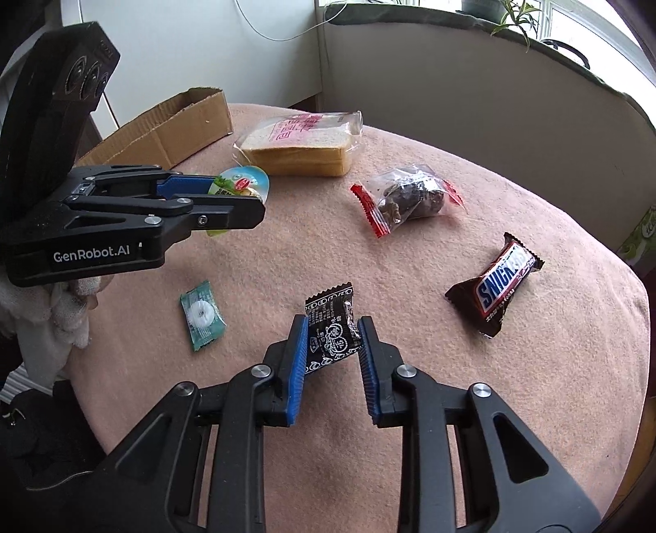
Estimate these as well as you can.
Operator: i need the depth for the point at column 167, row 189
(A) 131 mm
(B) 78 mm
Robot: A
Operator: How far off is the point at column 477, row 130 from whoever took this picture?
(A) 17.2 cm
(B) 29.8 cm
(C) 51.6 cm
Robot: C
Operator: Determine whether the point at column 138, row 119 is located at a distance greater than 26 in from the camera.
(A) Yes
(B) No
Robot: B
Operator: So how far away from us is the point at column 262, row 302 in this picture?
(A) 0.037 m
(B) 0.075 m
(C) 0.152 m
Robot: C
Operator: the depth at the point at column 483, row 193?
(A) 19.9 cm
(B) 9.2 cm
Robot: A
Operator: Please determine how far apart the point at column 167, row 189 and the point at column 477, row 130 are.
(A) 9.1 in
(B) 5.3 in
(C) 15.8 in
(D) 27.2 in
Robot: D
